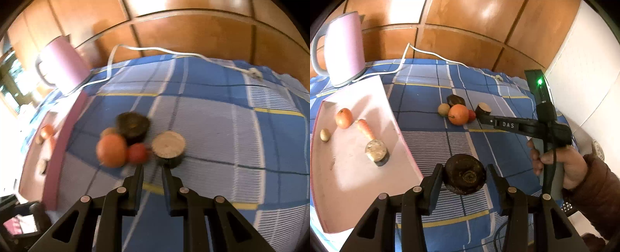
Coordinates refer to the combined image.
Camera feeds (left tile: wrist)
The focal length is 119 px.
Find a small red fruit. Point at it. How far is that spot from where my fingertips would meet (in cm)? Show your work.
Where the fingertips would meet: at (153, 168), depth ≈ 12.9 cm
Small red fruit: at (137, 152), depth ≈ 12.6 cm
Forward = object depth − fingertip depth = 12.6 − 12.9 = -0.3 cm
Right of the fingertips ≈ -1.8 cm
Down from the fingertips ≈ -1.8 cm
Total distance = √(forward² + right² + down²) = √((-0.3)² + (-1.8)² + (-1.8)²) = 2.6 cm
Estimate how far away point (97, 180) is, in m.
0.14
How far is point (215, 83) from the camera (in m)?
0.19
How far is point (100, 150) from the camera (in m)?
0.12
